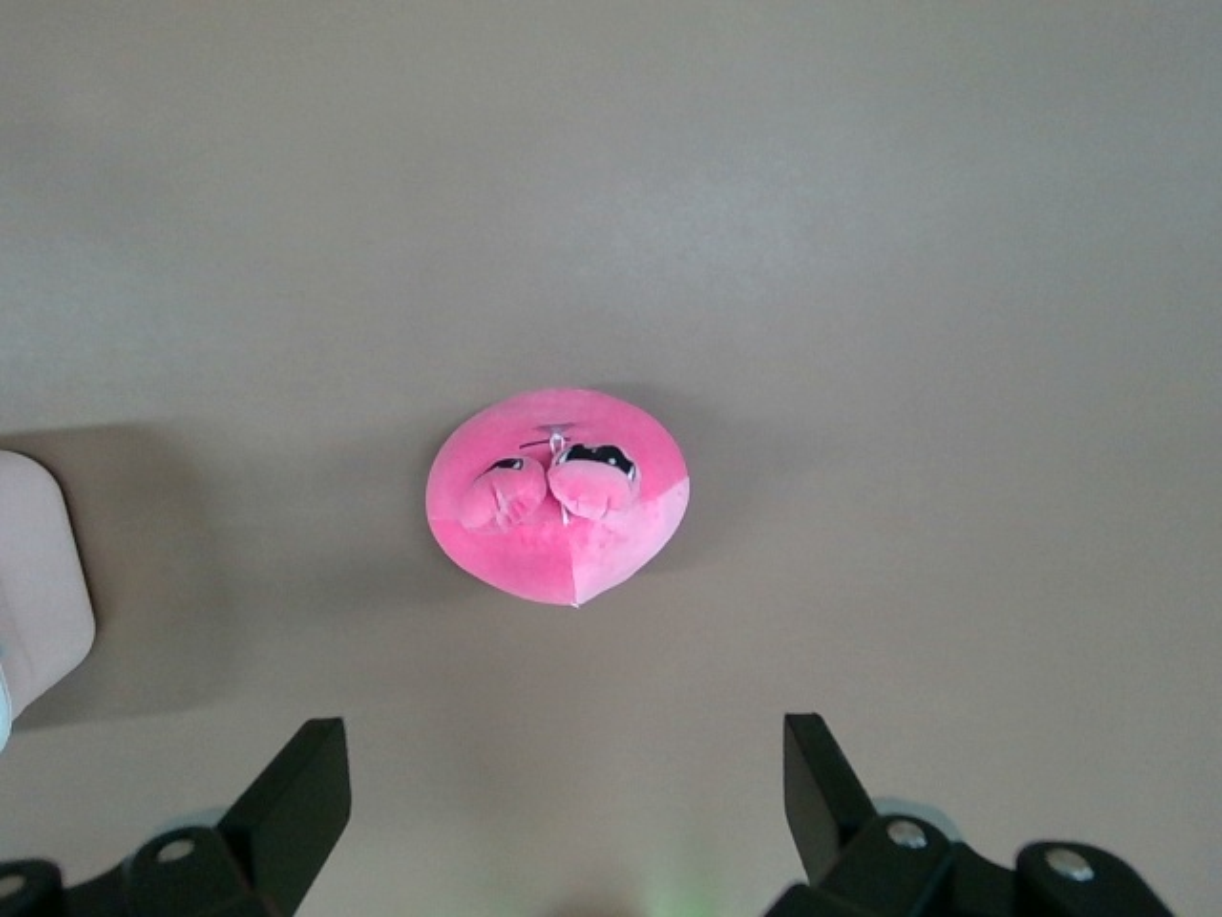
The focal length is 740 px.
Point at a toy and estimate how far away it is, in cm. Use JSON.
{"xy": [558, 488], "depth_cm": 44.2}
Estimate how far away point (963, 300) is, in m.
0.591
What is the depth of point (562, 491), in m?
0.443
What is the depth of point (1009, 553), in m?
0.633
